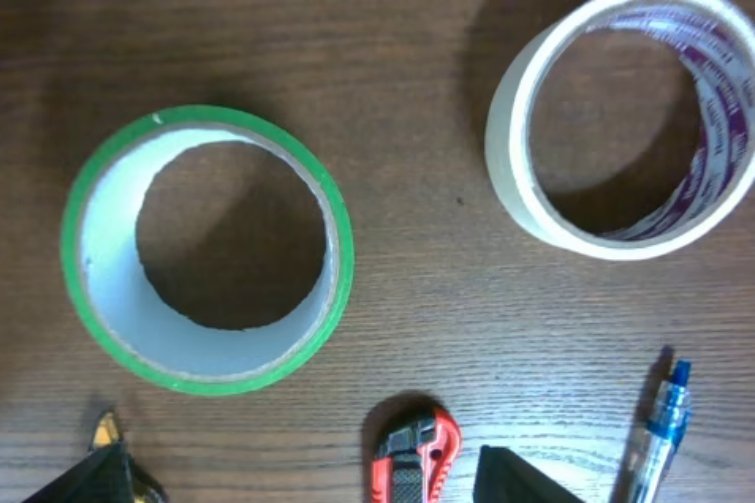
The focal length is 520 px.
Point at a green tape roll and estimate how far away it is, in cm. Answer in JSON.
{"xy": [201, 361], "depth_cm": 17.6}
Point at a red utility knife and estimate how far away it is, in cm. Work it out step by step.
Location: (418, 448)
Opposite edges: (372, 480), (439, 496)
Span in pixels = sqrt((439 - 372)^2 + (496 - 480)^2) = 69 px
True span: about 3.0 cm
Depth = focal length * true span / span in pixels = 520 * 3.0 / 69 = 22.6 cm
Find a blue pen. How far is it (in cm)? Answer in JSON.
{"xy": [671, 405], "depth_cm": 21.2}
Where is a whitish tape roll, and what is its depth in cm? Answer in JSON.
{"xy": [700, 26], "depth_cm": 17.2}
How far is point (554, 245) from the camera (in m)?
0.206
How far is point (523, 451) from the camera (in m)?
0.225
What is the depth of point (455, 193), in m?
0.202
